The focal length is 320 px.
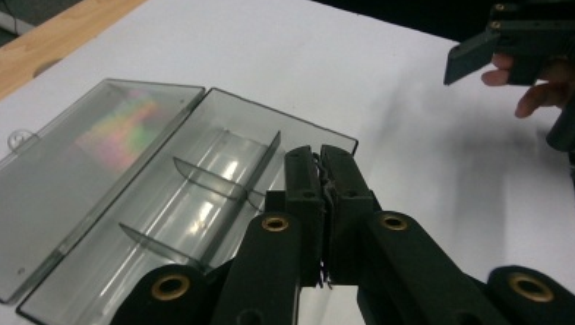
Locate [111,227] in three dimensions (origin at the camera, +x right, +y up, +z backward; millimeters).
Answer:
(-110, -41, -197)

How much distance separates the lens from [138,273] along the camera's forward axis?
0.668 feet

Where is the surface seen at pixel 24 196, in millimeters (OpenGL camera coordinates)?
(-193, -25, -230)

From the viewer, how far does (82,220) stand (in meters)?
0.179

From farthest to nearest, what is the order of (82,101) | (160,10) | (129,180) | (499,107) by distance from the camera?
(160,10) → (499,107) → (82,101) → (129,180)

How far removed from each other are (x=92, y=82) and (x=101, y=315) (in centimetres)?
22.3

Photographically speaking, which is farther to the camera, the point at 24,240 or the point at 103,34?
the point at 103,34

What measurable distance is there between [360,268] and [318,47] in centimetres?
33.2

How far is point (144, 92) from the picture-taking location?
304 mm

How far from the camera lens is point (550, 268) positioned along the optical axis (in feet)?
0.770

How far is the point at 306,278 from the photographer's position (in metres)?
0.083

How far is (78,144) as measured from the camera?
0.261 meters

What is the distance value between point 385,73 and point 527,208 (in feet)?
0.615

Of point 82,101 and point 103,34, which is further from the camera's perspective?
point 103,34

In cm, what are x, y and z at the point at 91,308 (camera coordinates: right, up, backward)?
(-11.9, -8.9, -19.1)

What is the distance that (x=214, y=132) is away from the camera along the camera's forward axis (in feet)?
0.915

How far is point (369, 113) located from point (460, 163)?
0.308 feet

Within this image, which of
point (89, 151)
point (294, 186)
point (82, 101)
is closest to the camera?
point (294, 186)

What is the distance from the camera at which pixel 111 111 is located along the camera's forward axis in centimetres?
28.5

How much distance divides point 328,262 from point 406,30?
404mm

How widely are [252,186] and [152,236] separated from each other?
7.9cm

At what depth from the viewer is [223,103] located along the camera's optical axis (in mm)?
259

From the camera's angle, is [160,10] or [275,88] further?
[160,10]
